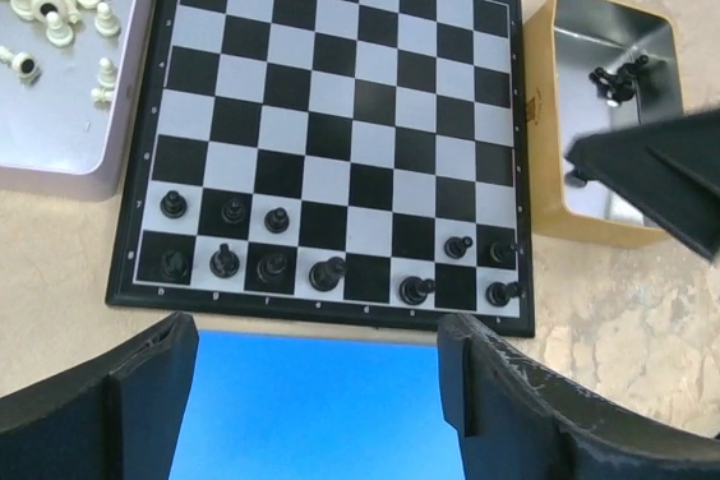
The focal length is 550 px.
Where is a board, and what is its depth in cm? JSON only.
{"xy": [331, 106], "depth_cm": 38.2}
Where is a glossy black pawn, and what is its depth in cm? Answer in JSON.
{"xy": [327, 271], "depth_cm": 34.4}
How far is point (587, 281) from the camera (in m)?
0.42
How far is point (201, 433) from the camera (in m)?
0.32
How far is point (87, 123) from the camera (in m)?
0.35
